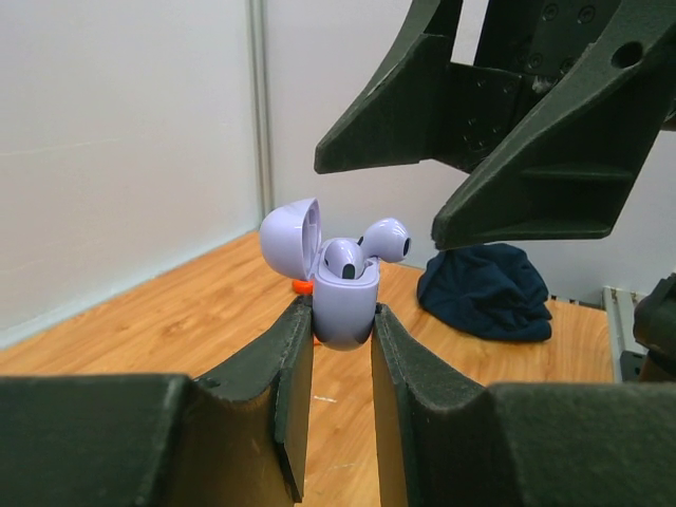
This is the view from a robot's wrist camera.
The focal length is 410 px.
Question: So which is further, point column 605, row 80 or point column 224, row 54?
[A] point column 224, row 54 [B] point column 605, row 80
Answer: A

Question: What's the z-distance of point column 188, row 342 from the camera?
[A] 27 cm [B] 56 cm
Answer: B

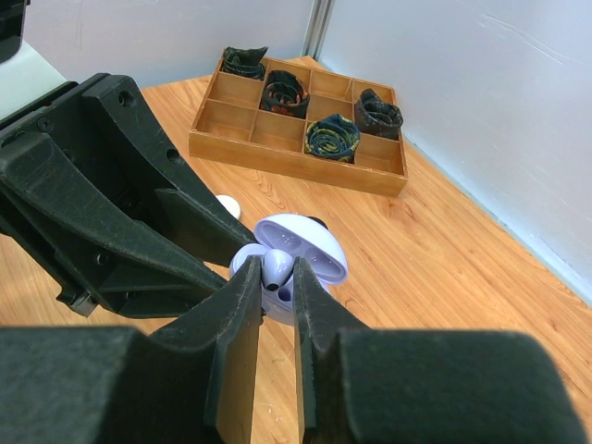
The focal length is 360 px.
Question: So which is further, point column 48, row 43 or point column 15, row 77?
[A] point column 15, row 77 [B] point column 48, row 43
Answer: B

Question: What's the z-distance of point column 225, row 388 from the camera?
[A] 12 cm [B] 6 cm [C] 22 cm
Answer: B

